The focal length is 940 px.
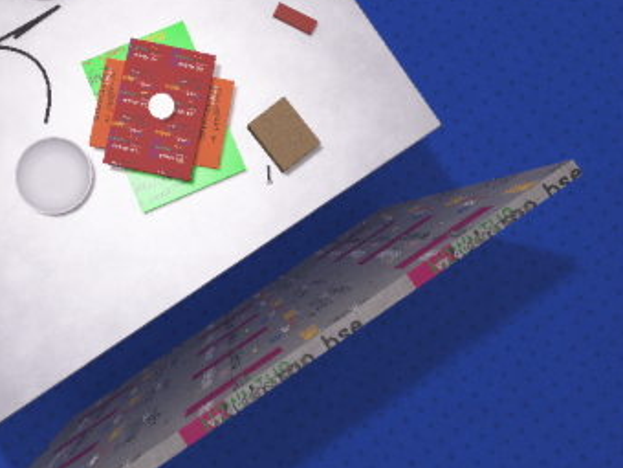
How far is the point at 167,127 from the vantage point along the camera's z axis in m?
1.340

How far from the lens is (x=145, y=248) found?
1408 millimetres

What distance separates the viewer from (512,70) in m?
2.434

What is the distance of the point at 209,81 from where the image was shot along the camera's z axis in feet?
4.421

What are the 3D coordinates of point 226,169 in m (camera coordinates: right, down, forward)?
(-0.127, -0.095, 1.395)

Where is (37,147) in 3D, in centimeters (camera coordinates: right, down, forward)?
(-41.0, -12.6, 137.3)

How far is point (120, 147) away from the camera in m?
1.333

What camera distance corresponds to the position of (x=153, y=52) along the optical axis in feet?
4.396

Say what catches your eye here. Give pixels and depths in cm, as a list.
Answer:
- box [283,134]: 138.1 cm

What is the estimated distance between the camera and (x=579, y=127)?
244.9cm

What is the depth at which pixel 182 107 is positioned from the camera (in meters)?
1.343
